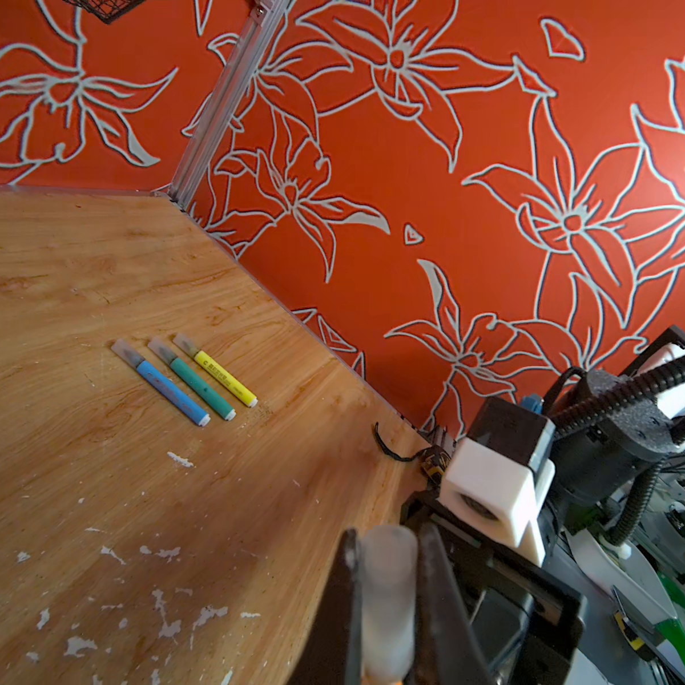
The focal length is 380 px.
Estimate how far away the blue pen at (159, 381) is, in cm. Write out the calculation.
Real size: about 13.7 cm
Endpoints: (115, 342), (206, 422)
Apparent size = sqrt((206 - 115)^2 + (422 - 342)^2) = 121 px
Distance from the camera = focal length * real size / apparent size = 380 * 13.7 / 121 = 43.0 cm
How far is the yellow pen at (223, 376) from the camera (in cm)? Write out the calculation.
Real size: about 13.8 cm
Endpoints: (175, 335), (255, 404)
Apparent size = sqrt((255 - 175)^2 + (404 - 335)^2) = 106 px
Distance from the camera = focal length * real size / apparent size = 380 * 13.8 / 106 = 49.5 cm
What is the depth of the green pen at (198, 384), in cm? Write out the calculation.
Real size: about 13.9 cm
Endpoints: (151, 340), (233, 417)
Apparent size = sqrt((233 - 151)^2 + (417 - 340)^2) = 112 px
Distance from the camera = focal length * real size / apparent size = 380 * 13.9 / 112 = 47.2 cm
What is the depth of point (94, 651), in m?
0.270
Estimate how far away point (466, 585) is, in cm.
19.3
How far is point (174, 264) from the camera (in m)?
0.631
